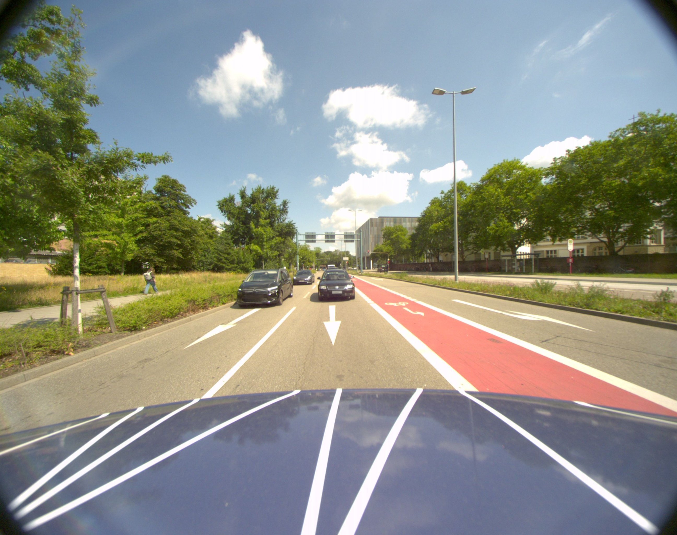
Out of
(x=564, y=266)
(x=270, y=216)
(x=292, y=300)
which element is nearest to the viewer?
(x=292, y=300)

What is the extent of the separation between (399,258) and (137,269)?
224 feet

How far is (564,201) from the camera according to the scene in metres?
32.0

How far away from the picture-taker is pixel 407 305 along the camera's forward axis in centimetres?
954

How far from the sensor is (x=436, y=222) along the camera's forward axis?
47.5 meters

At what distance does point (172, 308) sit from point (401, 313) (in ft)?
24.1

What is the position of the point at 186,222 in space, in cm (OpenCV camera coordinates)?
(-1640, -510, 2547)

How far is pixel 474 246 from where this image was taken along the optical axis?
153ft

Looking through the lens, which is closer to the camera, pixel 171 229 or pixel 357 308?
pixel 357 308

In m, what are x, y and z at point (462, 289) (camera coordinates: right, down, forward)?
(6.53, 1.02, 12.62)

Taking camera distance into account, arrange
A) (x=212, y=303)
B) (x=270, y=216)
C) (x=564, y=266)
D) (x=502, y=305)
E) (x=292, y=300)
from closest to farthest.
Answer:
(x=502, y=305), (x=212, y=303), (x=292, y=300), (x=564, y=266), (x=270, y=216)

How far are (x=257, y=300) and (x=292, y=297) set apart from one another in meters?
3.54

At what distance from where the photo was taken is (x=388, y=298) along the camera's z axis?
1156 cm

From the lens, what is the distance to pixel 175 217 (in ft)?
79.7

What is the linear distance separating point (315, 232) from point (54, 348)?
120 feet

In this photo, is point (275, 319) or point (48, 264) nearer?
point (275, 319)

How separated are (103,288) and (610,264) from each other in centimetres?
4887

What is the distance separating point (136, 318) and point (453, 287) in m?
13.9

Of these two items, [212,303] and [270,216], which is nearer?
[212,303]

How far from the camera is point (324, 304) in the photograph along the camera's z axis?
10854 mm

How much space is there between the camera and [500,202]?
34872mm

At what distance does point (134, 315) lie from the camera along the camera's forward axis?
6.62 metres

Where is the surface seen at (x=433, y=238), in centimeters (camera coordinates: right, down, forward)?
(2192, -734, 5531)
